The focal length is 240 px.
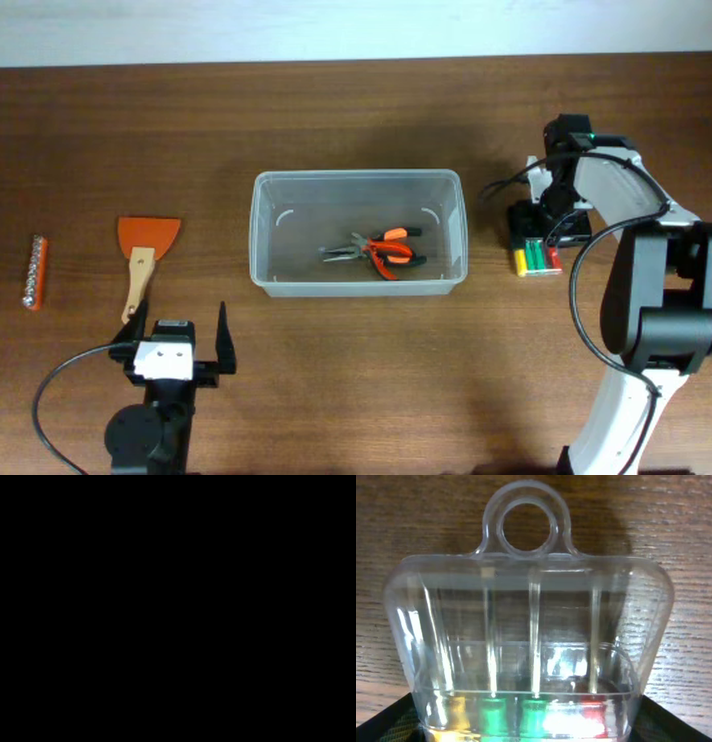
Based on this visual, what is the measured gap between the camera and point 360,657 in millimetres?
91

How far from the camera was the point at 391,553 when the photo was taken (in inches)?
2.85

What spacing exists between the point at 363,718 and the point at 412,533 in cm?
9.4

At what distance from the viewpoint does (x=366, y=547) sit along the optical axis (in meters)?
0.071

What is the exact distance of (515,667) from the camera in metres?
0.078

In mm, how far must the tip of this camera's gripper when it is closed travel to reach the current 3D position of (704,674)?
72

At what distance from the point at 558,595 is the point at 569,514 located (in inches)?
0.92

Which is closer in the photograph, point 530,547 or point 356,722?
point 530,547

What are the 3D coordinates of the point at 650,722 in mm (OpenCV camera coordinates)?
(33, 32, 69)

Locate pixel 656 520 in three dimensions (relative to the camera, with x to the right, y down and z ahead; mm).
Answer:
(35, -25, 69)

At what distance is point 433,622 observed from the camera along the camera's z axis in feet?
0.246

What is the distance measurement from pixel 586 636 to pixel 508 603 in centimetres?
2.8

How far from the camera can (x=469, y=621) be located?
0.076 metres

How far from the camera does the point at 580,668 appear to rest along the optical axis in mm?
79

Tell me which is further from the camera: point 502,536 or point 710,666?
point 710,666

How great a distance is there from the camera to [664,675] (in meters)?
0.096

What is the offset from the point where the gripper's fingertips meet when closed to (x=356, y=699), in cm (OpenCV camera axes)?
(-7.4, 0.6, 0.7)

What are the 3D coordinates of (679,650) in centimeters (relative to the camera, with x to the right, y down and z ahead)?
(5.4, 1.5, 9.1)

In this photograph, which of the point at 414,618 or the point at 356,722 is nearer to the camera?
the point at 414,618

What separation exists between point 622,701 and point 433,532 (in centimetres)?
7.9

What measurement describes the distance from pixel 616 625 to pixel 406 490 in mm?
75

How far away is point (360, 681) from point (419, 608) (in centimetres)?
5.4

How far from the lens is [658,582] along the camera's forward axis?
7.7 cm

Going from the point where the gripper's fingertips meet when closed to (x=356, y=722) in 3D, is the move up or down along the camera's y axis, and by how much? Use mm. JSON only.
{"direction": "down", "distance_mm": 20}

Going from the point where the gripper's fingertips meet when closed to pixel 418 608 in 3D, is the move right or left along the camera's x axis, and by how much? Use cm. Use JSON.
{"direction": "left", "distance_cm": 3.2}
